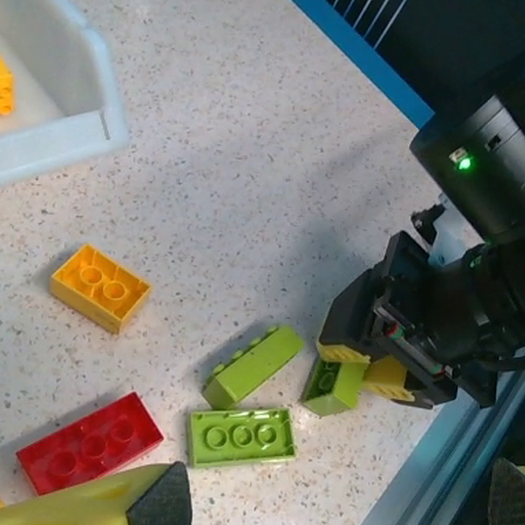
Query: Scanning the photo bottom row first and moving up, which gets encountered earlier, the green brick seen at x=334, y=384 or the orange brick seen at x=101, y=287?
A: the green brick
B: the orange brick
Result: A
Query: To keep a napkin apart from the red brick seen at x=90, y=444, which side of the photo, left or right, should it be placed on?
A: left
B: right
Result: B
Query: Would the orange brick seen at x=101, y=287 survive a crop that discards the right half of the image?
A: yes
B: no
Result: A
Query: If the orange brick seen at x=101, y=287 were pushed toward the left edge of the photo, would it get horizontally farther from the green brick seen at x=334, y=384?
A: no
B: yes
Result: B
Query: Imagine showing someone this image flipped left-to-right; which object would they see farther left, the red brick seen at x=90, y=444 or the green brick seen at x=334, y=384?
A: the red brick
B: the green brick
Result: B
